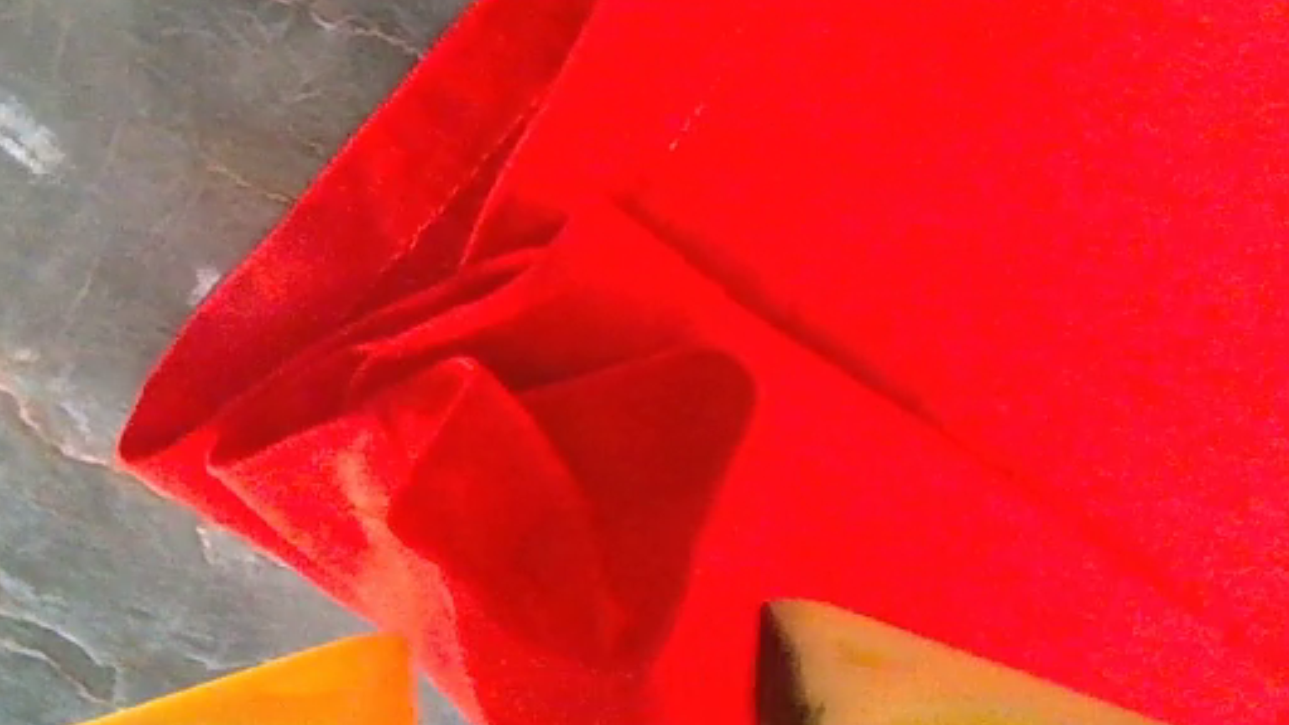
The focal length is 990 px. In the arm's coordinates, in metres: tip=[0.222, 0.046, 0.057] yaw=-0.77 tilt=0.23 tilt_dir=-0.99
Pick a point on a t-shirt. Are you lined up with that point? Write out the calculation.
T-shirt: at (957, 109)
Going straight down, the gripper lands at: (502, 386)
Offset right in the image ≈ 0.059 m
Offset up in the image ≈ 0.034 m
Image right, in the arm's axes = (cos(yaw), sin(yaw)) = (cos(-0.77), sin(-0.77)) = (0.718, -0.696)
Image up, in the arm's axes = (-sin(yaw), cos(yaw)) = (0.696, 0.718)
Move = offset right × image right + offset up × image up = 0.059 × (0.718, -0.696) + 0.034 × (0.696, 0.718) = (0.066, -0.017) m
Goal = tip + move = (0.222, 0.046) + (0.066, -0.017) = (0.288, 0.029) m
Distance to move = √(0.066² + (-0.017)²) = 0.068 m
Lined up (within 0.02 m)? 0.068 ≥ 0.02, so no
